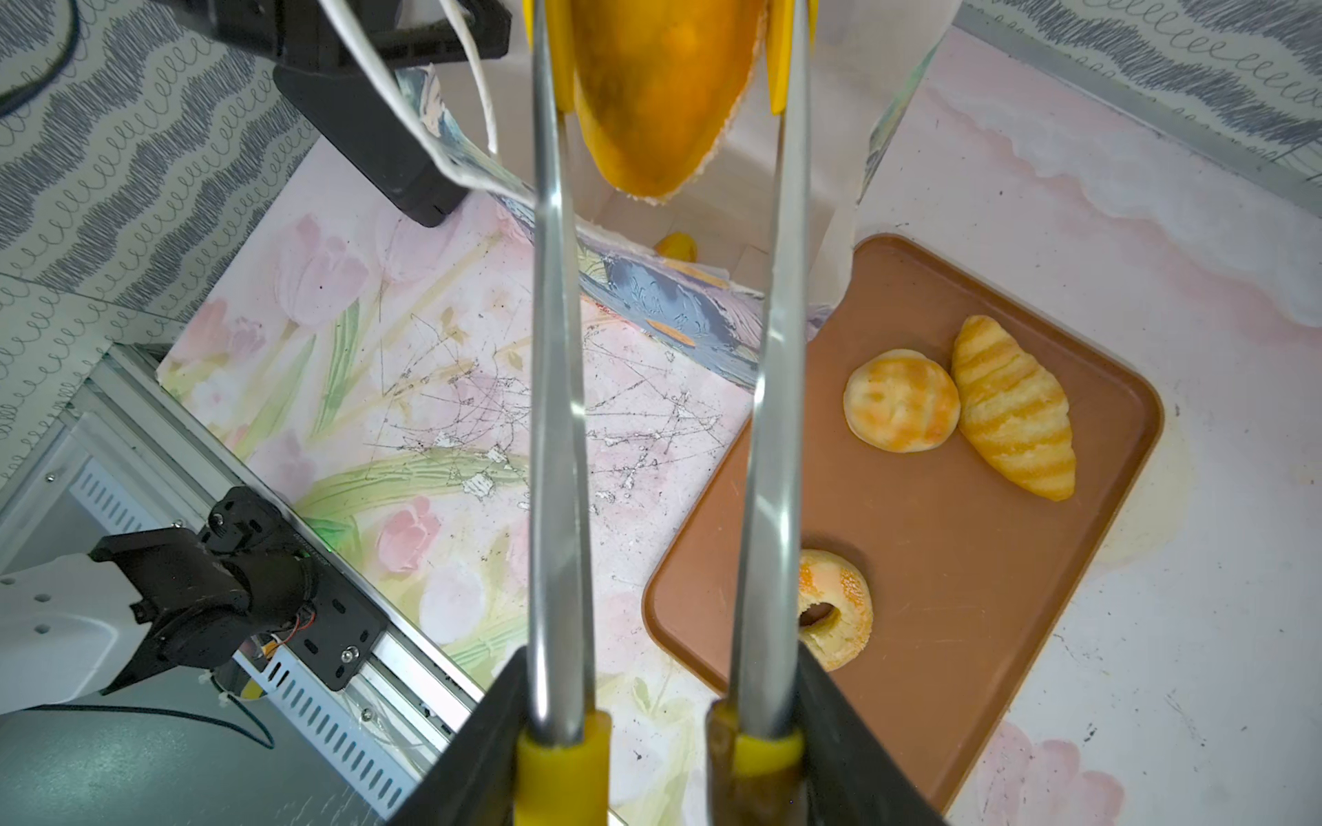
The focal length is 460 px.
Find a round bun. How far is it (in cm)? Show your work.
Location: (900, 401)
Edge pixels: (901, 349), (901, 453)
Span in pixels = 453 - 349 = 104 px
Physical span ≈ 7.5 cm
Depth = focal length * physical span / span in pixels = 460 * 7.5 / 104 = 33.2 cm
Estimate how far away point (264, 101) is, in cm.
46.9
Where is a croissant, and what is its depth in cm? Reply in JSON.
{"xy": [1016, 408], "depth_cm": 33.6}
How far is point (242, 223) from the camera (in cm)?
51.5
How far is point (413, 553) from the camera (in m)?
0.421
